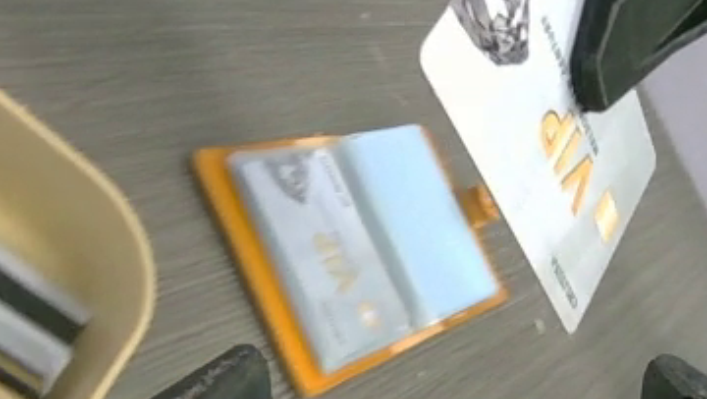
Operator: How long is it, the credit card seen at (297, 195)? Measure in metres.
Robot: 0.092
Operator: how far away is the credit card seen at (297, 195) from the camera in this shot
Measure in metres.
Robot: 0.347
